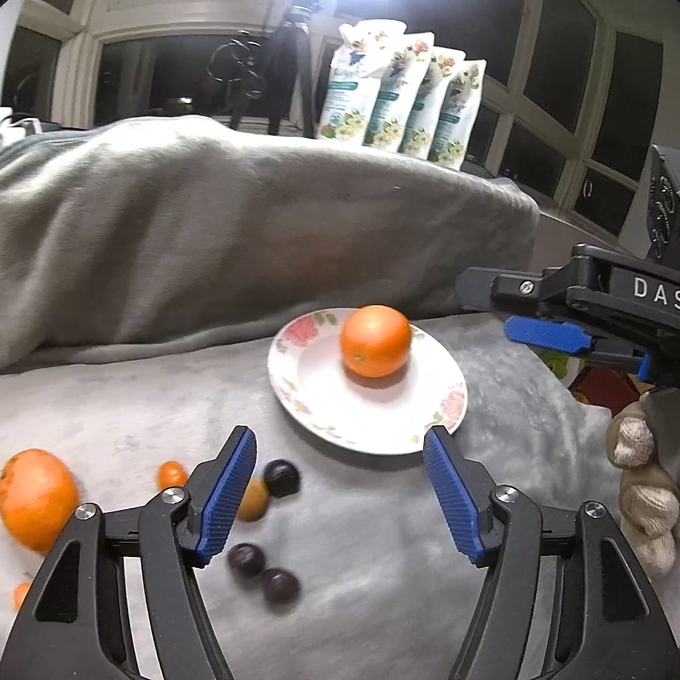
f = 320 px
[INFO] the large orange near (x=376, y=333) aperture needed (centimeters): 6.1
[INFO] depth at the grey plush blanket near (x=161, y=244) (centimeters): 22.8
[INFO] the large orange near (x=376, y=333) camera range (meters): 0.268
